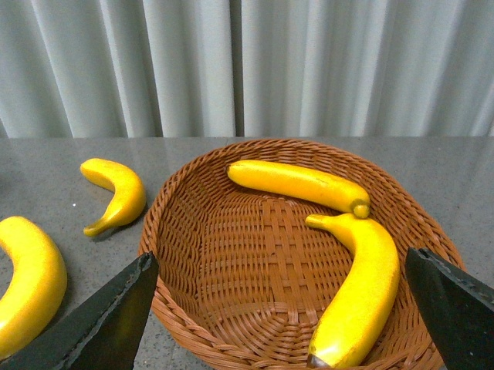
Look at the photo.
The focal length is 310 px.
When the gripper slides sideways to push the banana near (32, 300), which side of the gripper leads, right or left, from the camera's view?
left
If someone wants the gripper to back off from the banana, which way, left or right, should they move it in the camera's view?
right
